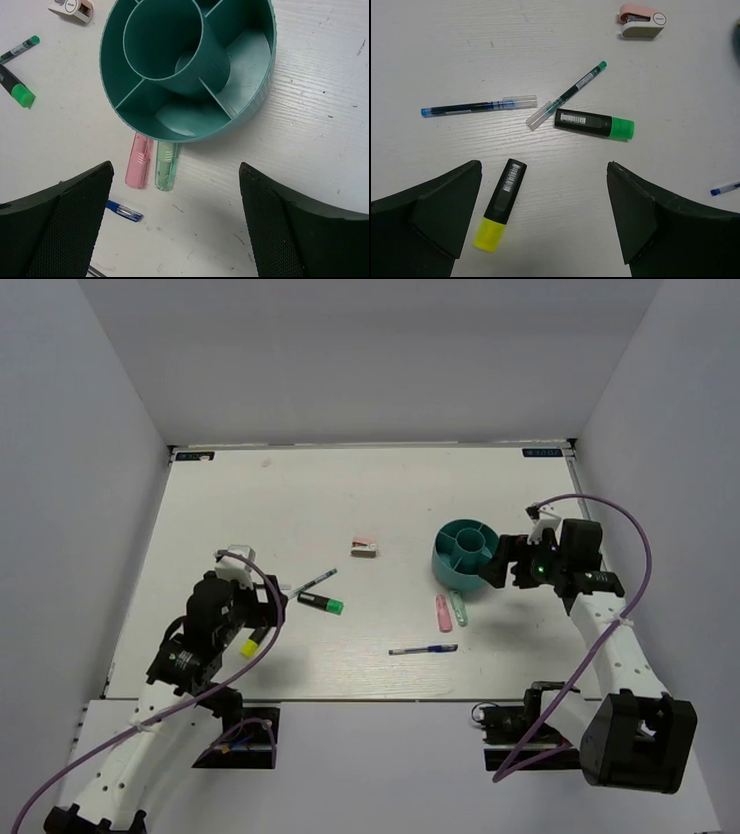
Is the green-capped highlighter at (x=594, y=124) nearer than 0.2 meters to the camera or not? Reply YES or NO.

NO

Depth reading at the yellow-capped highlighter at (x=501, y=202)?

The depth is 0.258 meters.

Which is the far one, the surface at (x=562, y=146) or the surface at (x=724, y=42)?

That's the surface at (x=724, y=42).

